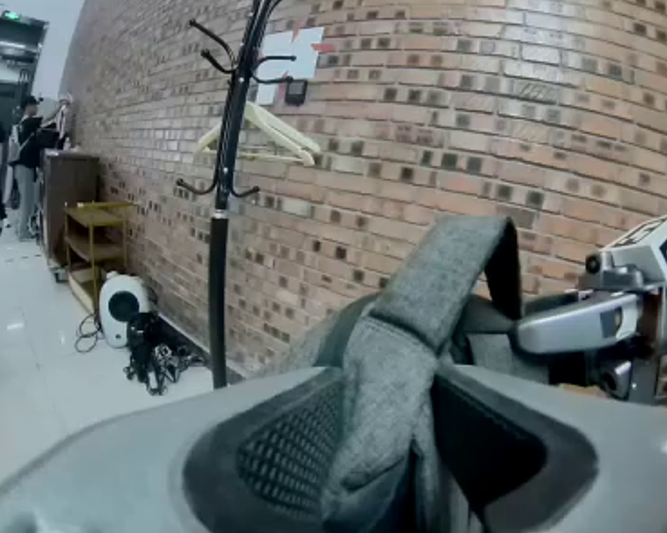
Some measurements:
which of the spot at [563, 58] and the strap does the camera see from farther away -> The spot at [563, 58].
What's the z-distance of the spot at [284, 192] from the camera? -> 40.0 in.
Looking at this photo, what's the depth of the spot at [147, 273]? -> 68.1 in.
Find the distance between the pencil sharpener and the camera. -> No pencil sharpener visible.
